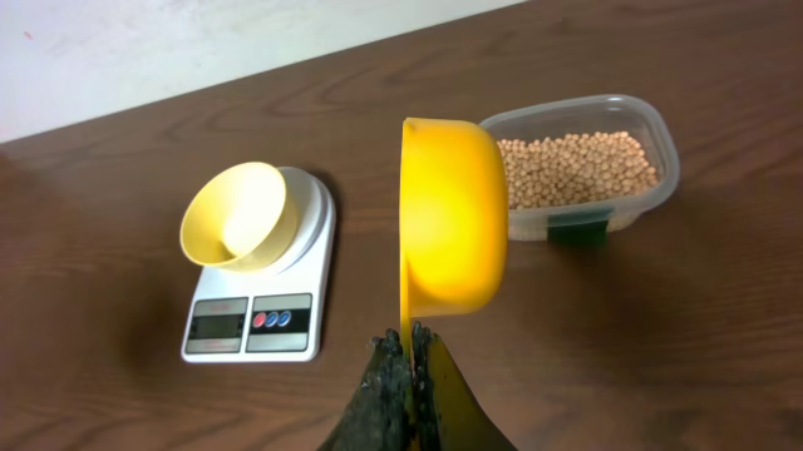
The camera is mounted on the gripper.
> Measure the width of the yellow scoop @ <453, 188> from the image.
about 0.027 m
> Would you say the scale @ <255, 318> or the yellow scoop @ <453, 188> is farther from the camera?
the scale
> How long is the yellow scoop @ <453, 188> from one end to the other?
about 0.053 m
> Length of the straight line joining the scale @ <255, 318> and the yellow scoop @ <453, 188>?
about 0.353 m
